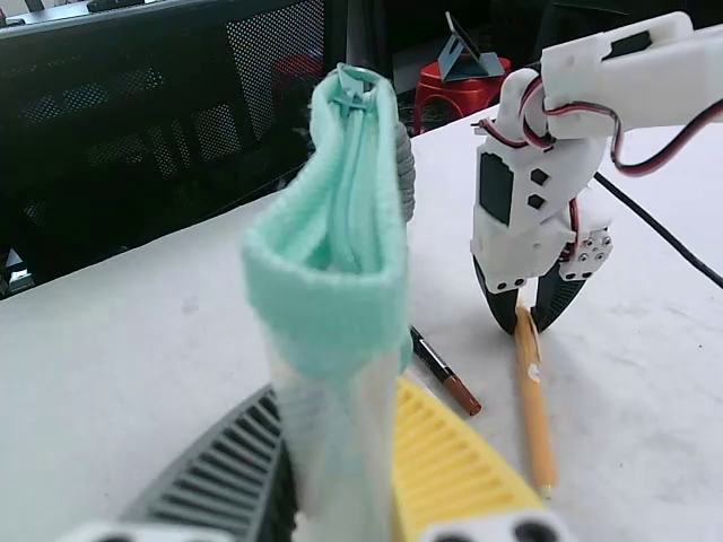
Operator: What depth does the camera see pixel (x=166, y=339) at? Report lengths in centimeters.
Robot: Maybe 38 cm.
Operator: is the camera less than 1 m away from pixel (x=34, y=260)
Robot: yes
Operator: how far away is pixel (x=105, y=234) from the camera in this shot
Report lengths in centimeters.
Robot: The camera is 62 cm from pixel (x=105, y=234).
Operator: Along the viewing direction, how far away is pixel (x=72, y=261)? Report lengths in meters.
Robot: 0.62 m.
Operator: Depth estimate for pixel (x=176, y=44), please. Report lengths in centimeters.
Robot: 54 cm from the camera.
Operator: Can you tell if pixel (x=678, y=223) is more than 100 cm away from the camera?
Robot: no
